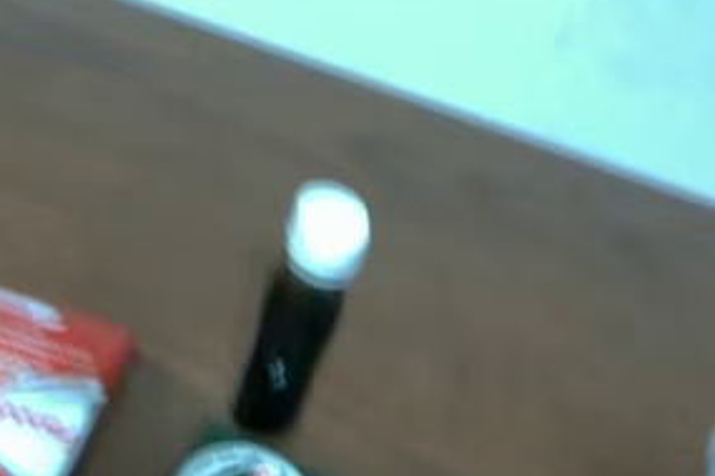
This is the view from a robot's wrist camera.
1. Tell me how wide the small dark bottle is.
0.029 m
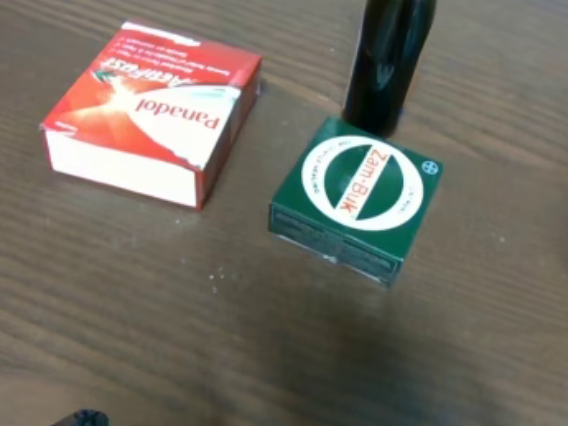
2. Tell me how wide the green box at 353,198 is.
0.062 m
